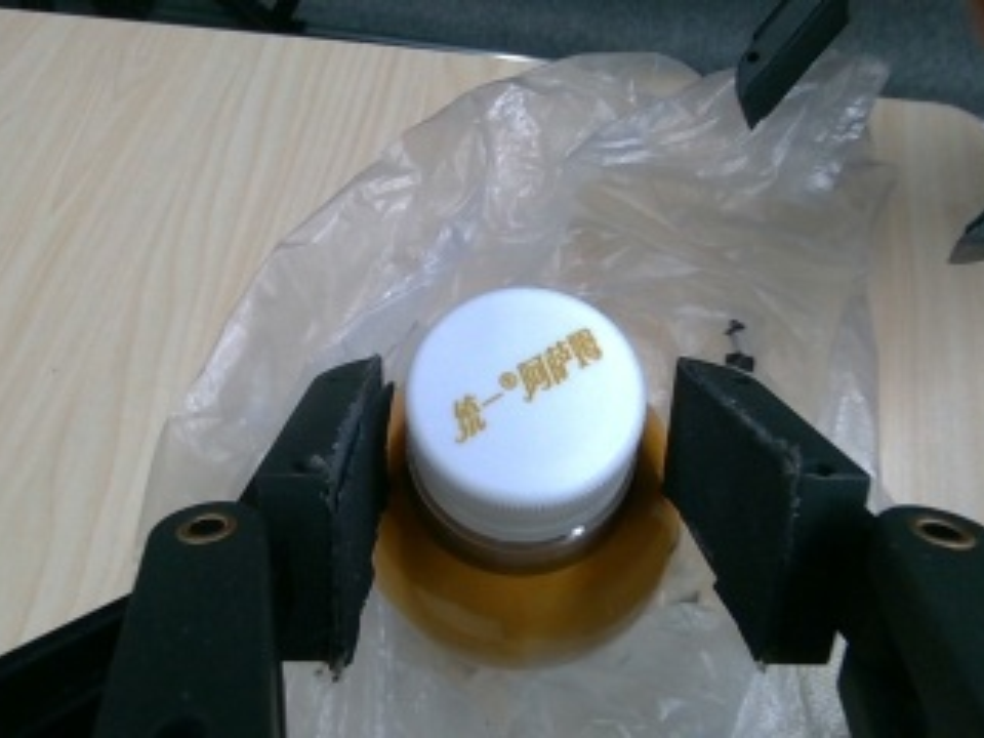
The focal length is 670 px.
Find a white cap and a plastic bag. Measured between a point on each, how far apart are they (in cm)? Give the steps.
White cap: at (527, 392), depth ≈ 6.9 cm
Plastic bag: at (591, 182), depth ≈ 24.5 cm
Offset across the image ≈ 8.1 cm
Depth offset = 24.5 - 6.9 = 17.6 cm
Distance = sqrt(offset across the image^2 + depth offset^2) = sqrt(8.1^2 + 17.6^2) = 19.4 cm
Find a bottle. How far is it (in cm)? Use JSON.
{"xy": [527, 542], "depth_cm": 7.6}
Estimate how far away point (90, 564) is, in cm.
24.0
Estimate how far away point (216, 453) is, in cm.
20.3
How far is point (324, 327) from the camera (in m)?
0.219
